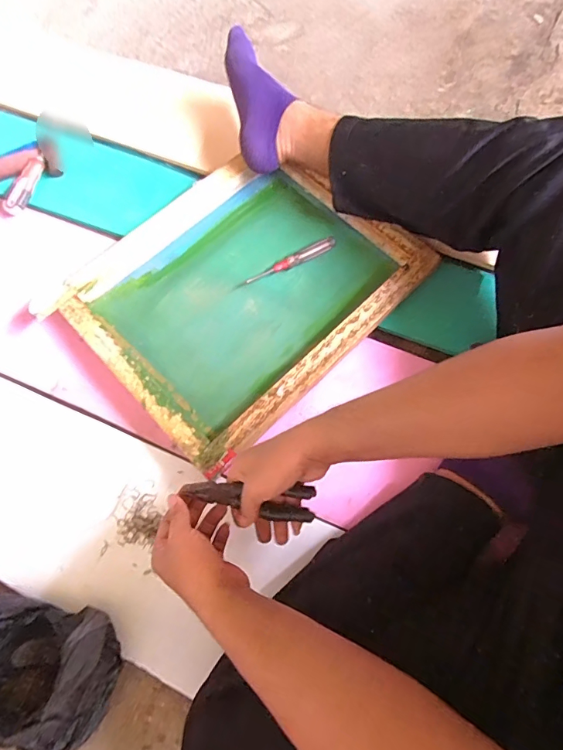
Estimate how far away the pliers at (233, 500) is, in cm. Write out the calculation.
Edges: (180, 490), (315, 495)
Real span parallel to the image plane ≈ 15.2 cm
Span in pixels = √((315 − 180)² + (495 − 490)²) = 135 px
Focal length ≈ 440 px
Distance = focal length × real span ÷ span in pixels = 440 × 15.2 ÷ 135 = 49.5 cm
